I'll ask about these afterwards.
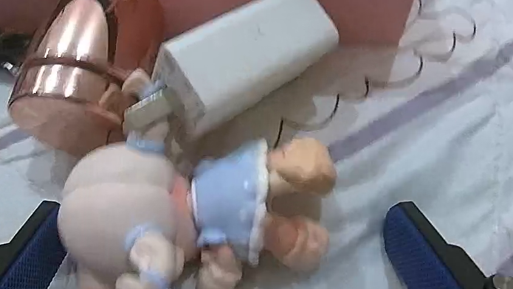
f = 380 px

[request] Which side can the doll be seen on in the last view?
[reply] left
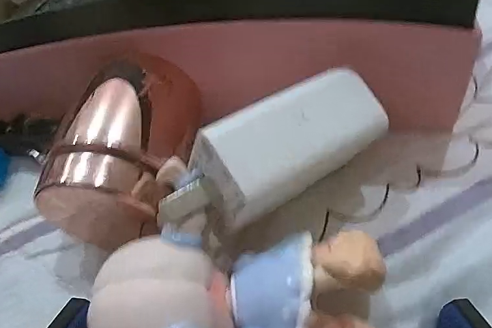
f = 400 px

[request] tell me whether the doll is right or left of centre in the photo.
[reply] left
